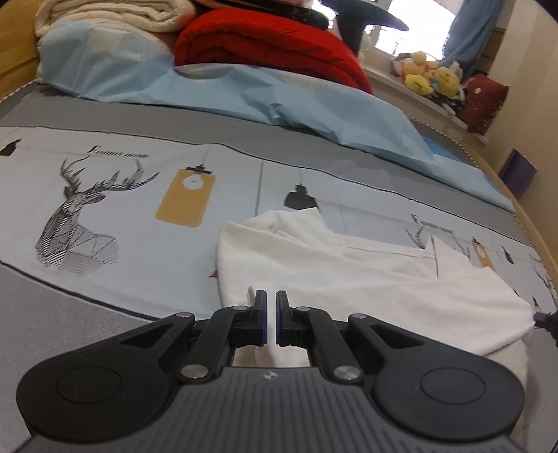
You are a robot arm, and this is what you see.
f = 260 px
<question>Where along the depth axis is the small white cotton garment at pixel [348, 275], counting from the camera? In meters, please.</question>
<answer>0.288 m.</answer>
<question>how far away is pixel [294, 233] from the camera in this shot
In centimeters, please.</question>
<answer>31.0 cm.</answer>
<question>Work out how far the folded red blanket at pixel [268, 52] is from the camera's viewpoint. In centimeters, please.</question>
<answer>53.0 cm.</answer>
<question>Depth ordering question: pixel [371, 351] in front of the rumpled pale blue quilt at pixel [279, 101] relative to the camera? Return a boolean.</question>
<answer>True</answer>
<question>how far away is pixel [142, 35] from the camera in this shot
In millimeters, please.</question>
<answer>474 mm.</answer>
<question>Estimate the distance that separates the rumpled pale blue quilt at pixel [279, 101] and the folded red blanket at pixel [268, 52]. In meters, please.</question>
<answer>0.145 m.</answer>
